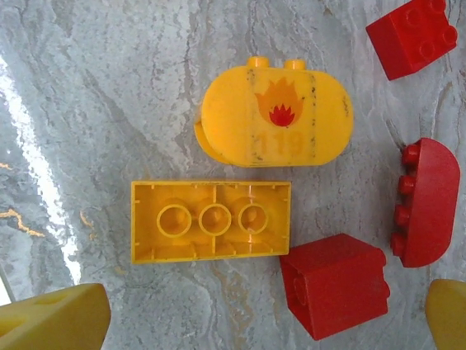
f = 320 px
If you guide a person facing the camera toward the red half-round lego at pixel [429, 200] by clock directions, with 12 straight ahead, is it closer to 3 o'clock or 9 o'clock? 9 o'clock
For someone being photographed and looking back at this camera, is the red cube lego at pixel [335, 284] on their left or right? left
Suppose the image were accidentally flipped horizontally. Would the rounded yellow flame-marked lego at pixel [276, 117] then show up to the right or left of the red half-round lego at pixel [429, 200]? right
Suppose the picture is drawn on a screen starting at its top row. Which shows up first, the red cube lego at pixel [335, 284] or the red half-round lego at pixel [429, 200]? the red half-round lego
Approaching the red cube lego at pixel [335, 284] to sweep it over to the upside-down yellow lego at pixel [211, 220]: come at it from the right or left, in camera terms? right
